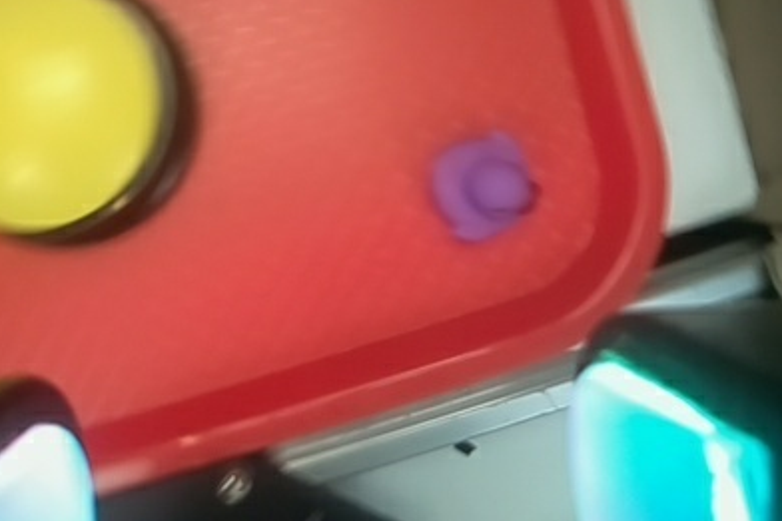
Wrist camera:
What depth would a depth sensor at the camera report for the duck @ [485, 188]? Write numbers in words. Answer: twenty centimetres
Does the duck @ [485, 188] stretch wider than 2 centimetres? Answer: yes
